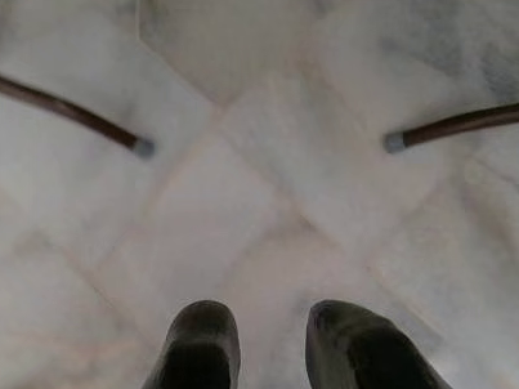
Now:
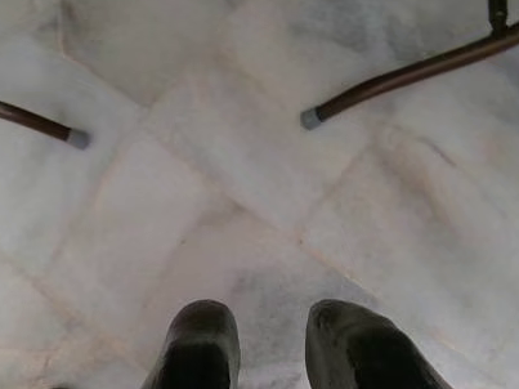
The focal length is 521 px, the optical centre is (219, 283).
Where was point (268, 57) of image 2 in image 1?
[355, 70]
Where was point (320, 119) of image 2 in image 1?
[405, 144]
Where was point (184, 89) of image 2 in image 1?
[263, 94]
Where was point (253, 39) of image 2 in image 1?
[340, 49]
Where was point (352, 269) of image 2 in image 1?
[419, 304]
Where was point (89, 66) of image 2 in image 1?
[164, 56]
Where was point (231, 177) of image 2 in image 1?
[303, 192]
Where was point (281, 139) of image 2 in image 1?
[359, 159]
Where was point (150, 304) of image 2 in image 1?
hidden
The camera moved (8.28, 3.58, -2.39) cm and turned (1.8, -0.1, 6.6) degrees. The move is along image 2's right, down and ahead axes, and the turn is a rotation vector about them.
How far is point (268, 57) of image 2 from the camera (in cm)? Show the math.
Match in image 1: (355, 70)
Lens distortion: small
Without the rotation = (355, 70) rotated by (-1.8, 0.1, -6.6) degrees = (330, 75)
Shift in x = 330 - 268 = 62 px
Pixels from centre = 330 - 219 = 111 px
Depth = (focal length * move right - pixels from centre * move ahead) / shift = (521 * 8.28 - 111 * (-2.39)) / 62 = (4313.88 - (-265.29)) / 62 = 4579.17 / 62 = 73.9 cm
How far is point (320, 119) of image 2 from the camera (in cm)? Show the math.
Match in image 1: (405, 144)
Lens distortion: small
Without the rotation = (405, 144) rotated by (-1.8, 0.1, -6.6) degrees = (388, 141)
Shift in x = 388 - 320 = 68 px
Pixels from centre = 388 - 219 = 169 px
Depth = (focal length * move right - pixels from centre * move ahead) / shift = (521 * 8.28 - 169 * (-2.39)) / 68 = (4313.88 - (-403.91)) / 68 = 4717.79 / 68 = 69.4 cm
